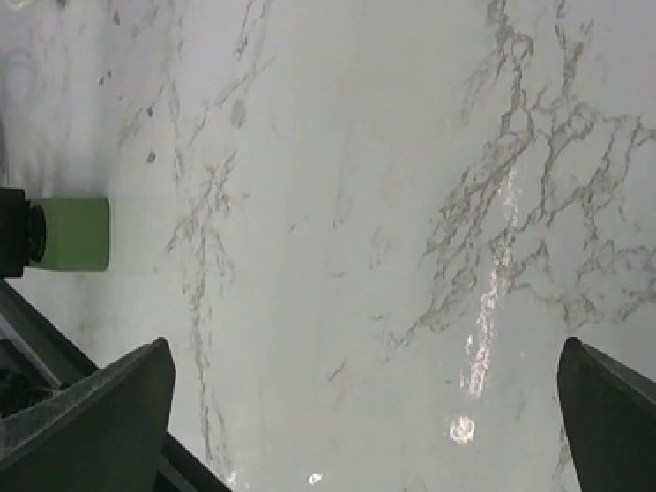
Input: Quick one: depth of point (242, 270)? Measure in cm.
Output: 30.9 cm.
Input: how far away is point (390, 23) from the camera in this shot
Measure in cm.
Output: 23.5 cm.
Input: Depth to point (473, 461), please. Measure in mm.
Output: 203 mm.
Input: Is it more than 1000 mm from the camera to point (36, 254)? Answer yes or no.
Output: No.
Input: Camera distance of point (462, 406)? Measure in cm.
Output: 20.6 cm.
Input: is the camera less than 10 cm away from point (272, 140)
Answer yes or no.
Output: No.
